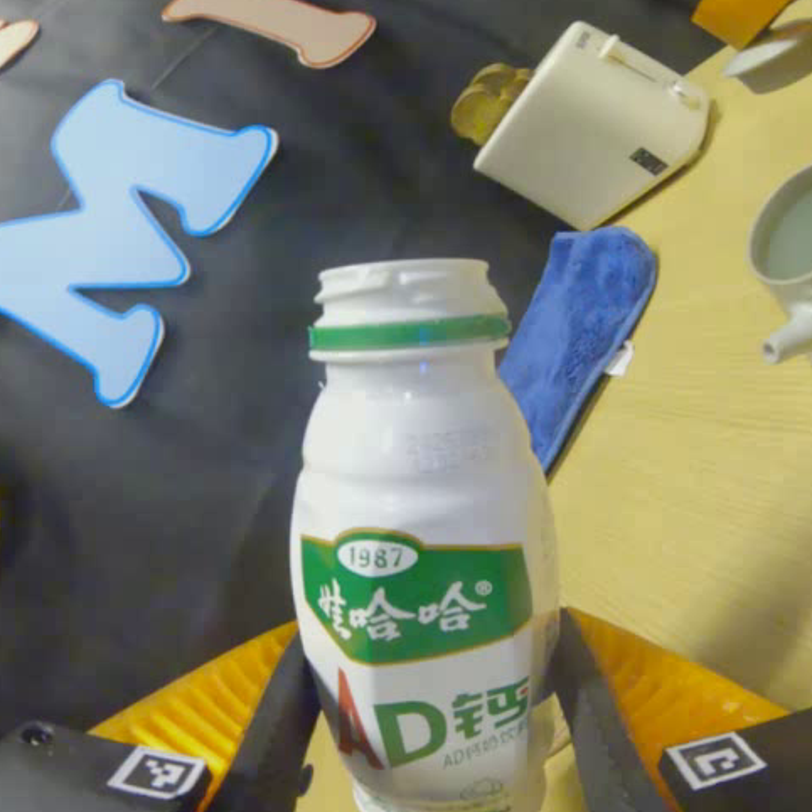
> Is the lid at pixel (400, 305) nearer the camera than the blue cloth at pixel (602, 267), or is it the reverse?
lid
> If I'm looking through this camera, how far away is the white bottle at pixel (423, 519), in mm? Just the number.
86
